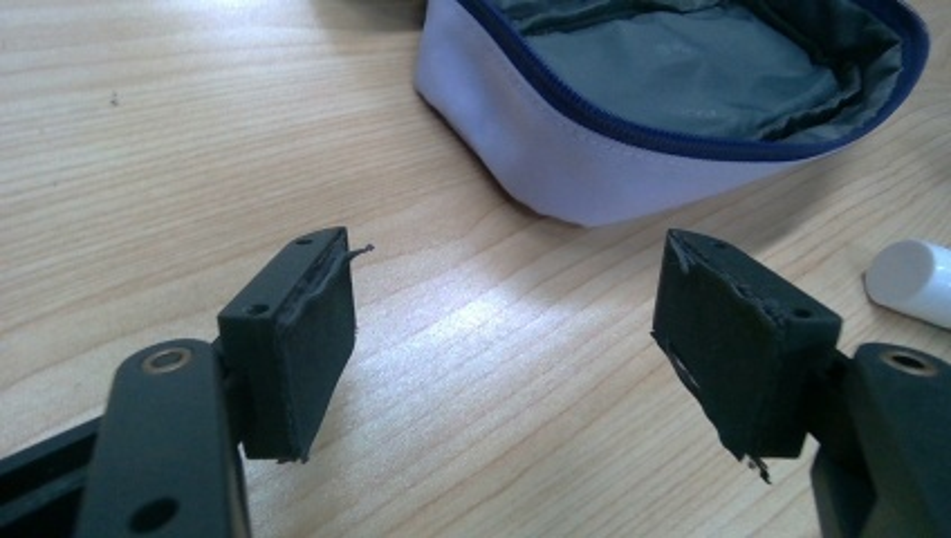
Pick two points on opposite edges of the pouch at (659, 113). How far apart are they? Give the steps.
Actual size ≈ 17.0 cm
Edge pixels: (440, 113), (891, 113)
Size in the image = 891 - 440 = 451 px
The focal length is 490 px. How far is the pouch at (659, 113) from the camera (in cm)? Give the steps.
Distance from the camera = focal length × actual size / size in the image = 490 × 17.0 / 451 = 18.5 cm
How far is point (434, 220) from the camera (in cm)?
15.2
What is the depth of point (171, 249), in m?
0.128
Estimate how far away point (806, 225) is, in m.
0.194
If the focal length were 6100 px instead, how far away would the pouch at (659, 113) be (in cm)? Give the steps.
Distance from the camera = focal length × actual size / size in the image = 6100 × 17.0 / 451 = 229.9 cm
